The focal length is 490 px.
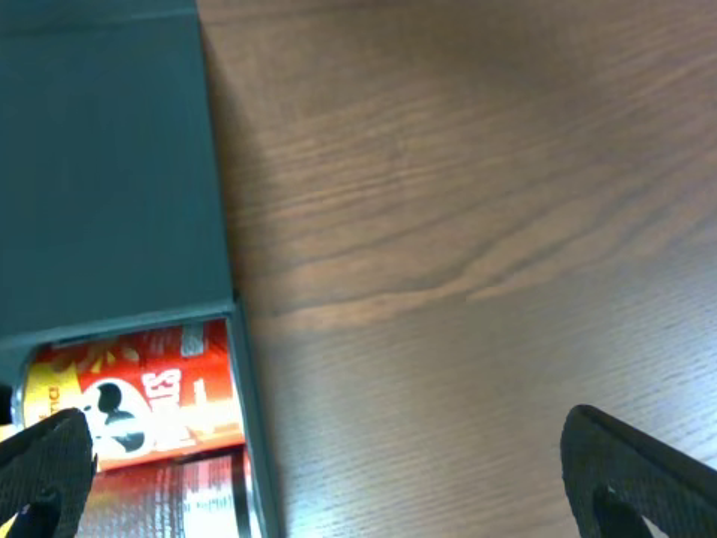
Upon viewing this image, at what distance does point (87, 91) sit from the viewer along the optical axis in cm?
24.2

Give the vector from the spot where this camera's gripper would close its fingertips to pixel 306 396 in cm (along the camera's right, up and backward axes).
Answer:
(-2.4, -4.5, -20.6)

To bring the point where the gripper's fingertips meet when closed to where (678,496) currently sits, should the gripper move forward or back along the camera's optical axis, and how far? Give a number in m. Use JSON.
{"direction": "back", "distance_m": 0.026}

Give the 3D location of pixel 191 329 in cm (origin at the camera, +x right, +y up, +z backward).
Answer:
(-8.2, -3.0, -23.4)

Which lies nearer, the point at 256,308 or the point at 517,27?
the point at 256,308

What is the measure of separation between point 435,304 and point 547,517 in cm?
17.0

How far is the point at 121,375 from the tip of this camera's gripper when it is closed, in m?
0.158

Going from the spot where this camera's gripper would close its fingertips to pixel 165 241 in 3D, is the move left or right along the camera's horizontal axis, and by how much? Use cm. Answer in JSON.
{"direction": "left", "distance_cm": 8.1}

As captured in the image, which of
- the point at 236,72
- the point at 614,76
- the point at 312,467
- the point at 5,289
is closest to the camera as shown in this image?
the point at 5,289

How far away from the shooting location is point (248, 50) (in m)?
0.279

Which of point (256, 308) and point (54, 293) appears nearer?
point (54, 293)

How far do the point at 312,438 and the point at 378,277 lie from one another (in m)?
0.109

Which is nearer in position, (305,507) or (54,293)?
(54,293)

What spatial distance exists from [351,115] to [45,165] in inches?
6.68

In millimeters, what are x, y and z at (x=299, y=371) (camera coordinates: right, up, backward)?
(-37, -63, -298)

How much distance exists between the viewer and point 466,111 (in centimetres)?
30.8

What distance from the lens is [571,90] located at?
0.321 meters

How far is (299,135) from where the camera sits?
28.8cm

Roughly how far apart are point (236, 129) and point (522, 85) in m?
0.181

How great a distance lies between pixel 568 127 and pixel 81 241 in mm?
295

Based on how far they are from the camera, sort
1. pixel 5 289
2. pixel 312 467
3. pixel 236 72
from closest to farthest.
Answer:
pixel 5 289
pixel 236 72
pixel 312 467

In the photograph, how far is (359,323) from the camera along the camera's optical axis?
11.96 inches

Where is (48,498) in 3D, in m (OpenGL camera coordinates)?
(-0.053, -0.039, -0.078)

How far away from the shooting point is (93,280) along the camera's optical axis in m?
0.204

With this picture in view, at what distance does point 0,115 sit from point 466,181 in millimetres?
264

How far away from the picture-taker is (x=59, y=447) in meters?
0.079

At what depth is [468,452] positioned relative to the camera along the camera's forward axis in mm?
325
